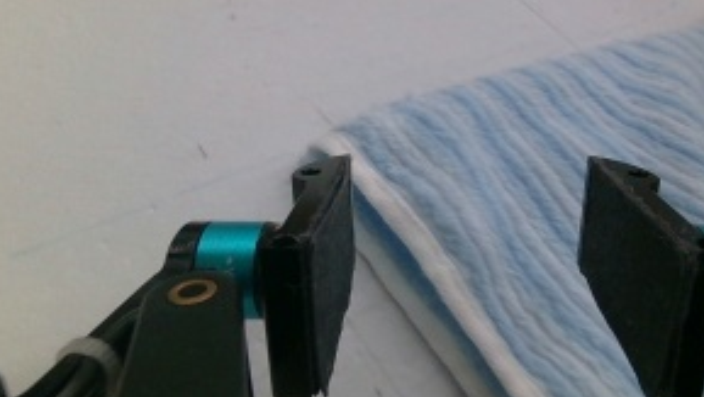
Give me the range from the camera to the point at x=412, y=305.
14.8 centimetres
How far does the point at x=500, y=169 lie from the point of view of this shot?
18.4 centimetres
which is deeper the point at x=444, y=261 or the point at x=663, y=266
The point at x=444, y=261
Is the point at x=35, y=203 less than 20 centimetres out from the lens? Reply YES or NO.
YES
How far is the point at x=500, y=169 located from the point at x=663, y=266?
11.5 centimetres
